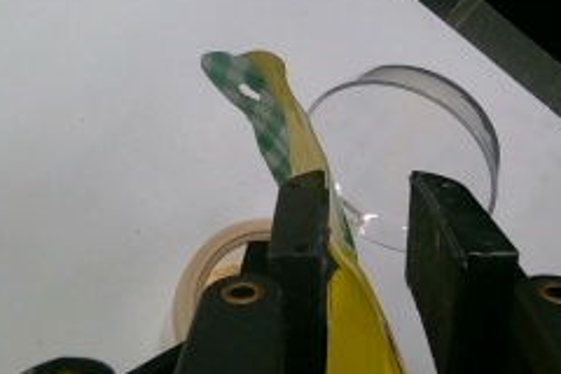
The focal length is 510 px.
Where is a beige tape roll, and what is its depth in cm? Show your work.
Location: (216, 260)
Edges: (173, 314), (254, 219)
Size in the image = sqrt((254 - 173)**2 + (314 - 219)**2) = 125 px
Physical size ~ 5.2 cm
Depth = focal length * physical size / size in the image = 510 * 5.2 / 125 = 21.2 cm
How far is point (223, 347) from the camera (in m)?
0.06
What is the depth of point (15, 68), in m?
0.31
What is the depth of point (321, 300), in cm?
8.0
